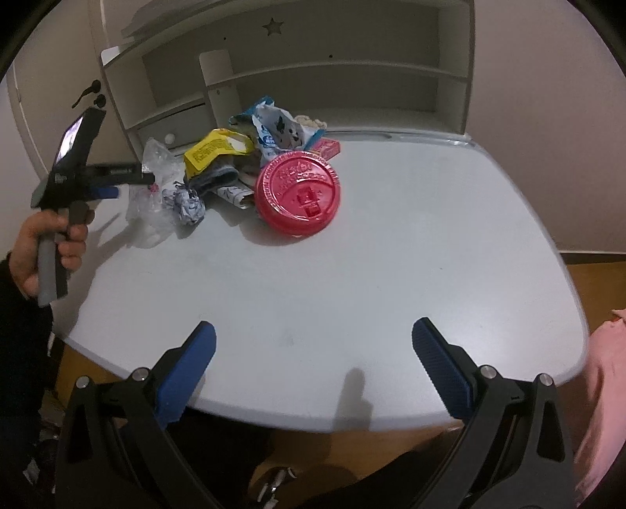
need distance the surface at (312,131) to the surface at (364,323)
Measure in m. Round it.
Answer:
In the real scene, the surface at (312,131) and the surface at (364,323) are separated by 0.22 meters, point to point.
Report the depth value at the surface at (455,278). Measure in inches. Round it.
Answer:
Measured from the camera, the surface at (455,278) is 7 inches away.
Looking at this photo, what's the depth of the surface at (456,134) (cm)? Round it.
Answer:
The camera is separated from the surface at (456,134) by 36 centimeters.
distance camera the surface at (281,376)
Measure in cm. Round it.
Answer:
From the viewpoint of this photo, the surface at (281,376) is 15 centimeters away.
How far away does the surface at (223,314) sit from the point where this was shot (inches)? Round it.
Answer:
The estimated depth of the surface at (223,314) from the camera is 8 inches.
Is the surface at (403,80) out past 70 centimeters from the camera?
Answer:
No.
